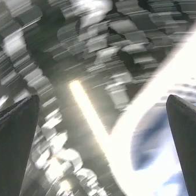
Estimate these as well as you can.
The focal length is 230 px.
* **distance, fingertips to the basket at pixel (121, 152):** 10.5 cm
